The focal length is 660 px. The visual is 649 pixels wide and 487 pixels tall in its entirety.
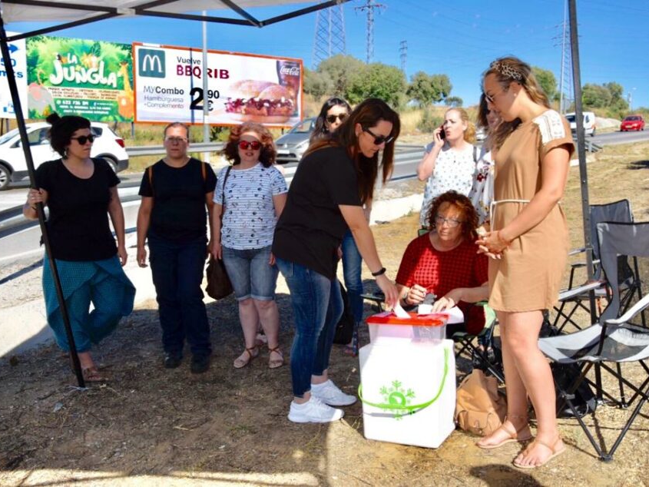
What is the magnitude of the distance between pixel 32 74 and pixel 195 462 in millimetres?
22990

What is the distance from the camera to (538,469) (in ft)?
9.67

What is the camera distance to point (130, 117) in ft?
82.0

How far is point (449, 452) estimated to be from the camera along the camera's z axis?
3.15 m

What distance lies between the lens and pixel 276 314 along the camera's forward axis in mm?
4305

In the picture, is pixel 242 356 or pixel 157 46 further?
pixel 157 46

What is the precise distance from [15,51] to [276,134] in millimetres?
14344

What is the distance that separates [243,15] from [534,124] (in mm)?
2199

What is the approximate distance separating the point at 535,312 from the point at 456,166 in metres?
1.93

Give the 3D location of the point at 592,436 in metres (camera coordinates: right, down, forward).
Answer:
(1.29, 0.93, 3.19)

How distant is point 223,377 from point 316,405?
2.98 ft

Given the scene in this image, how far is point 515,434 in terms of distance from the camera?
3198 millimetres

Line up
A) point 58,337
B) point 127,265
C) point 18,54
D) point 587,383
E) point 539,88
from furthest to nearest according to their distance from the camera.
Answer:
point 18,54 → point 127,265 → point 58,337 → point 587,383 → point 539,88

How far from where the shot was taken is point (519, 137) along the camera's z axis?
2.79 meters

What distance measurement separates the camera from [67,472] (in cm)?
306

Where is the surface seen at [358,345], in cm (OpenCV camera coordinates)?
(23, 70, 458)

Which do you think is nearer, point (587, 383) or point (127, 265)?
point (587, 383)

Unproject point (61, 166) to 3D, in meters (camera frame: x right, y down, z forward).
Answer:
(-1.58, -0.46, 3.96)

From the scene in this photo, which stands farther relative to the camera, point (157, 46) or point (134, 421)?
point (157, 46)

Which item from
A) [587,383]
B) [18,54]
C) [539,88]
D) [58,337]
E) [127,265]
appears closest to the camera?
[539,88]

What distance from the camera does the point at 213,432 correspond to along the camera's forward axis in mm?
3441

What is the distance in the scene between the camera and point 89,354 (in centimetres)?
418

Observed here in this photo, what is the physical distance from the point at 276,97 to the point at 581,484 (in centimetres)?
2536
